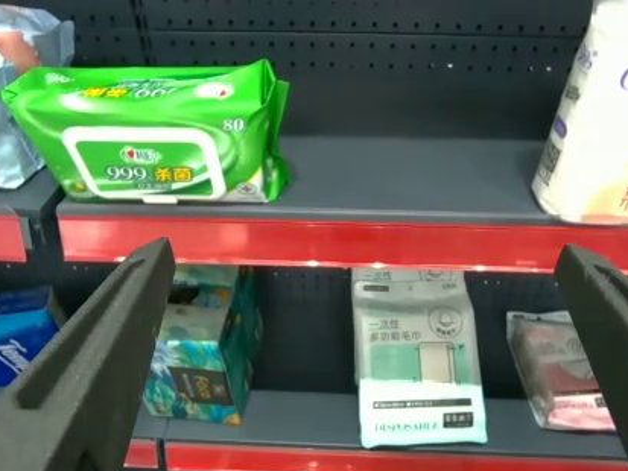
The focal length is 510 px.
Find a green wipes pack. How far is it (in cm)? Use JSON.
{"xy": [154, 135], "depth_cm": 36.4}
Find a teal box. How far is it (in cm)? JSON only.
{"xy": [207, 341], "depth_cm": 57.9}
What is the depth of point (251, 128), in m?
0.368
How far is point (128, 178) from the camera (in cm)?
39.5
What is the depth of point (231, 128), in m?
0.365
